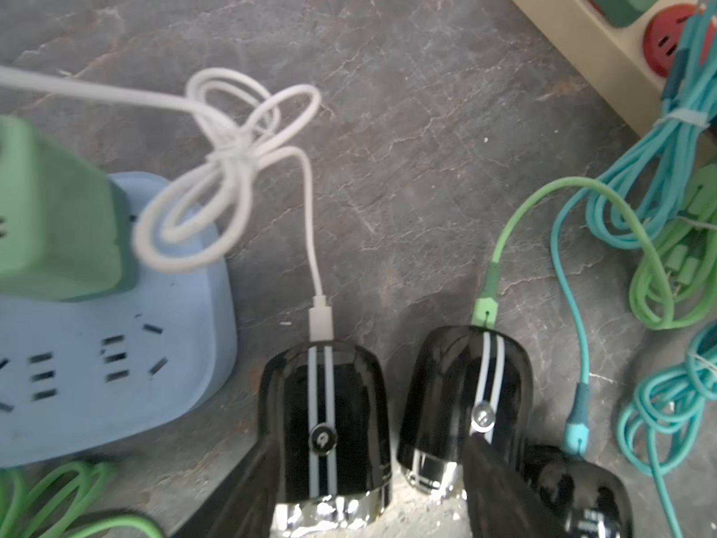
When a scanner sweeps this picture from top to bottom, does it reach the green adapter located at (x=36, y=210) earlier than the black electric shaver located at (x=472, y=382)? yes
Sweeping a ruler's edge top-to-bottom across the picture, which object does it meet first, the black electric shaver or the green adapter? the green adapter
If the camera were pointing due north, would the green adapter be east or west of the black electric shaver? west
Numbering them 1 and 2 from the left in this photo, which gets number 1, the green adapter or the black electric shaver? the green adapter
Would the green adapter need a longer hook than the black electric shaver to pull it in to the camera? no
